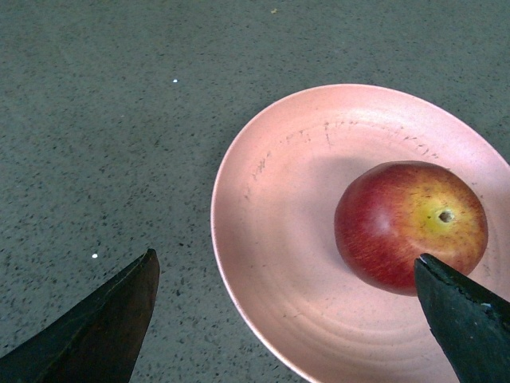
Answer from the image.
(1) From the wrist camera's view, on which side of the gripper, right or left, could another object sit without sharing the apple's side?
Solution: left
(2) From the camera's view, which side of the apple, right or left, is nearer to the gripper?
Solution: left
